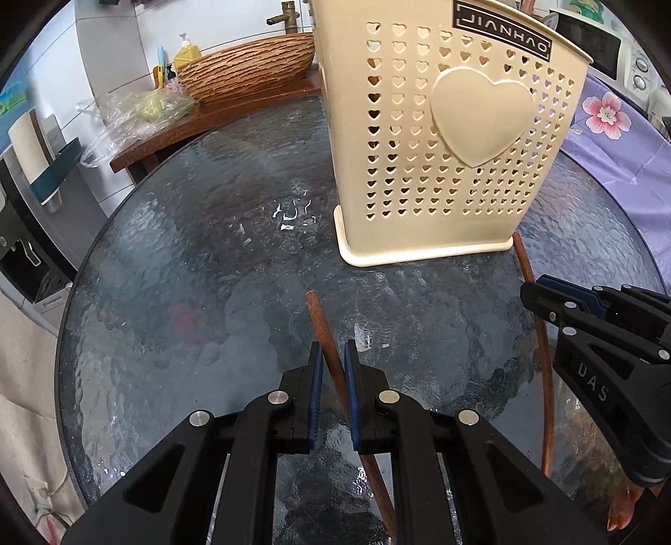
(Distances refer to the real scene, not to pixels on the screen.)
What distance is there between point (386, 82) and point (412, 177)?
0.160 ft

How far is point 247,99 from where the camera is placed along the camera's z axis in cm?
44.8

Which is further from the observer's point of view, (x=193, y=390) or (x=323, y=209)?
(x=323, y=209)

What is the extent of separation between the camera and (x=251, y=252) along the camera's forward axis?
177mm

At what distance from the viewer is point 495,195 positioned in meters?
0.120

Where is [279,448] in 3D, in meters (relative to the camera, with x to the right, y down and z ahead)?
(-0.017, 0.051, 0.065)

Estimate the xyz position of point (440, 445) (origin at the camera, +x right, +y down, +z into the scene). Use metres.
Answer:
(0.033, 0.051, 0.064)

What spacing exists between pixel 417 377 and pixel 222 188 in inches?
9.53

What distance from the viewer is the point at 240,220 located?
0.199m

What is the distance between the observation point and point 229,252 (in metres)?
0.179

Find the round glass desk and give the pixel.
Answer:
(201,260)

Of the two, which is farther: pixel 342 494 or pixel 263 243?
pixel 263 243

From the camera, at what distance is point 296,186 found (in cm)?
22.0

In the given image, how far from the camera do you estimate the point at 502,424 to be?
9.8 cm

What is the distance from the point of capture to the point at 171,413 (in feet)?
0.369

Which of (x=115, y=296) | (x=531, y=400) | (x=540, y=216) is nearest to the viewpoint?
(x=531, y=400)

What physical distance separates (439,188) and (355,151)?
4.9 centimetres

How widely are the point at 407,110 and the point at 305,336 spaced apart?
120 mm
